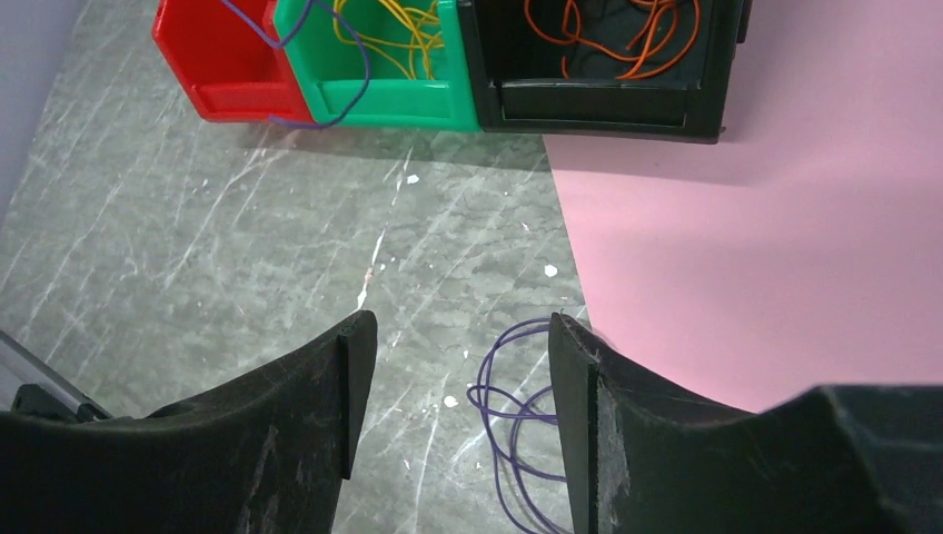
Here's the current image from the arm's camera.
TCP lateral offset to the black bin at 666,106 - right by 3.5 inches
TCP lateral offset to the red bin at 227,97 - left by 7.0 inches
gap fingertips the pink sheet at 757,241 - 6.3 inches
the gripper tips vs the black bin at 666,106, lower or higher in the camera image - lower
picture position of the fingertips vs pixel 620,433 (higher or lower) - higher
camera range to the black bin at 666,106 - 8.5 inches
